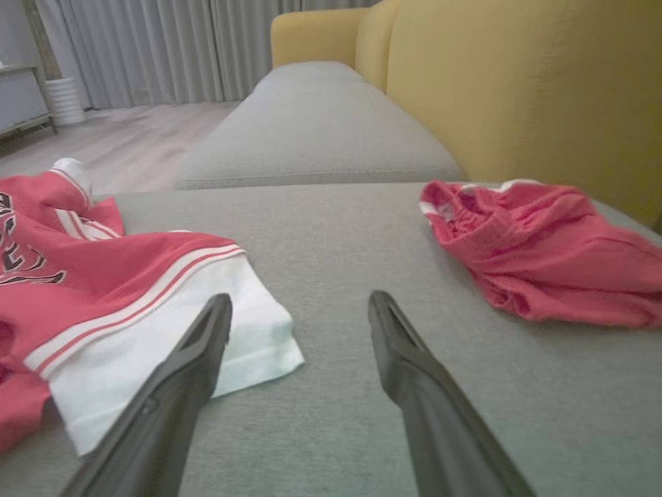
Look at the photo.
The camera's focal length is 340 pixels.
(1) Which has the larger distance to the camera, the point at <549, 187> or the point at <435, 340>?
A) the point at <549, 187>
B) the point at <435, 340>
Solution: A) the point at <549, 187>
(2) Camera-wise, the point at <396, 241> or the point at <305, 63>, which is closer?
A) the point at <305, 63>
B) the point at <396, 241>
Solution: B) the point at <396, 241>
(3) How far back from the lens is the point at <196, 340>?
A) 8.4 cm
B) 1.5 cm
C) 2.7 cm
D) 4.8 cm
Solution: A) 8.4 cm
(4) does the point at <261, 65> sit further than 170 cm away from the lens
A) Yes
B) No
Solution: A) Yes
